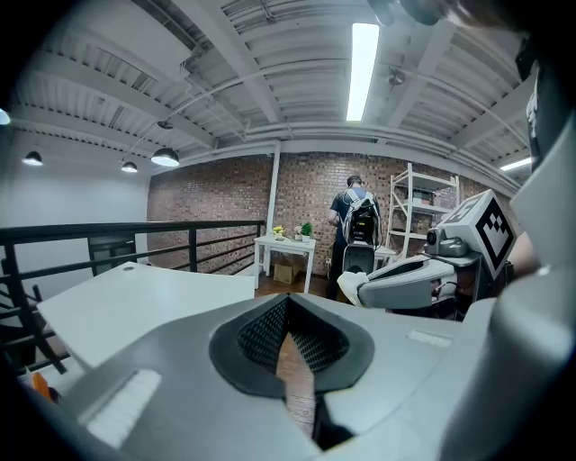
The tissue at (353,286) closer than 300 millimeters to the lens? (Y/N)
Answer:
Y
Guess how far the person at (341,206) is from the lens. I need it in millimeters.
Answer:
The camera is 1406 millimeters from the person at (341,206).
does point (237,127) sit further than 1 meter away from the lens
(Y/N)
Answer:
Y
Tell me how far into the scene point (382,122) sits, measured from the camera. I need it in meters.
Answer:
Approximately 1.722 meters.
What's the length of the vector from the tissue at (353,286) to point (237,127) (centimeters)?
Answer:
Around 340.9 centimeters, point to point.
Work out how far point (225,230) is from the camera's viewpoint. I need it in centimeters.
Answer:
I'd estimate 298.7 centimeters.
